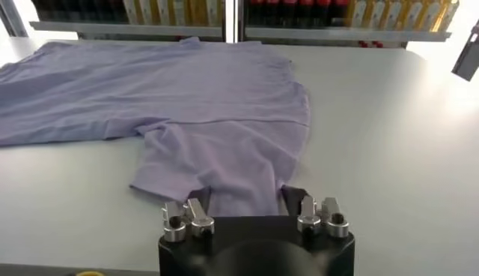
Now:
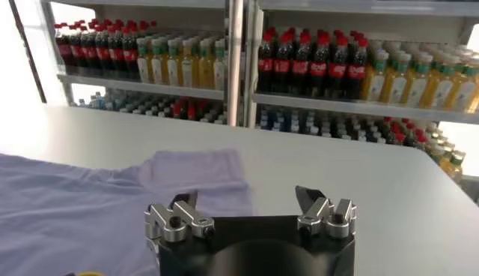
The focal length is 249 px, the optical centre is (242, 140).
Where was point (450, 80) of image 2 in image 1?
[420, 2]
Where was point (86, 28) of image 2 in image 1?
out of view
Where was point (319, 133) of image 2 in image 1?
hidden
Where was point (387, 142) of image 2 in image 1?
hidden
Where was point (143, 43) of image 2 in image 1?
out of view
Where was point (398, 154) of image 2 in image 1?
[393, 53]
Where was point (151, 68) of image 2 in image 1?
[139, 7]
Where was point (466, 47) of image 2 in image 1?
out of view
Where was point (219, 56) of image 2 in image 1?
out of view
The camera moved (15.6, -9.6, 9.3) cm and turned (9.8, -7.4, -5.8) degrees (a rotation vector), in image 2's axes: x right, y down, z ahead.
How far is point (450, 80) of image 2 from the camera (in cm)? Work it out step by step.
Same point in image 1: (420, 2)
Lens distortion: small
Without the rotation = (420, 2) rotated by (-9.8, 7.4, 5.8) degrees = (470, 62)
Parallax in x = 470 - 450 = 20 px
Pixels from centre = 470 - 242 = 228 px
Depth = (focal length * move right - pixels from centre * move ahead) / parallax = (249 * 15.6 - 228 * 9.3) / 20 = (3884.4 - 2120.4) / 20 = 1764 / 20 = 88.2 cm
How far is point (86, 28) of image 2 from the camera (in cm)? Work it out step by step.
Same point in image 1: out of view, so can't triangulate
Depth by eye: about 113.5 cm
